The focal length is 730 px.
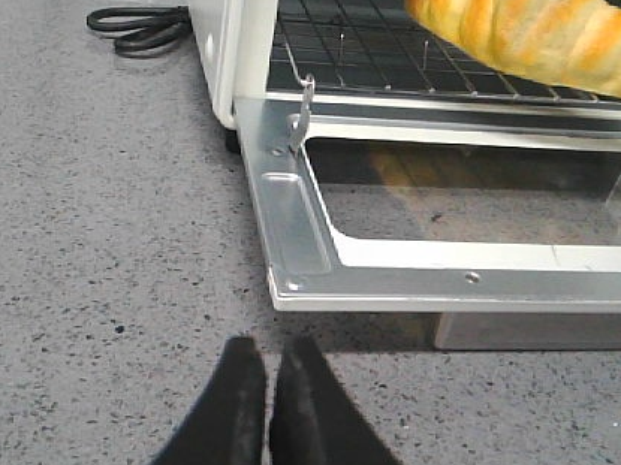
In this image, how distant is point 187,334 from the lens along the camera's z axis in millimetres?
301

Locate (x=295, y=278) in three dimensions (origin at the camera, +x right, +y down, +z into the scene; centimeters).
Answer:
(-0.6, 1.8, 28.6)

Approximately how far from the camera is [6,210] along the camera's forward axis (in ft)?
1.16

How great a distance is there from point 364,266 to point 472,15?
0.17m

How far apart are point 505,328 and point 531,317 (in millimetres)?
12

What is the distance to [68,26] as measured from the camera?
0.56 meters

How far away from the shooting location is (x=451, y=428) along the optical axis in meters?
0.28

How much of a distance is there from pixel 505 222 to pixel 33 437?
0.27m

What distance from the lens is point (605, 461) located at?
0.937 ft

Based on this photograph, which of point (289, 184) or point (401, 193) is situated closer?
point (289, 184)

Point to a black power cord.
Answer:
(141,29)

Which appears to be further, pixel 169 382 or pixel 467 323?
pixel 467 323

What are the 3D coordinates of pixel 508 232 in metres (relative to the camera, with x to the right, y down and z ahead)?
(0.105, 0.000, 0.400)

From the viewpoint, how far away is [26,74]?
1.566 ft

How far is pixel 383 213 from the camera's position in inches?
15.72

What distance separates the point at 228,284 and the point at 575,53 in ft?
0.69

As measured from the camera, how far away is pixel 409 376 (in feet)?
0.99
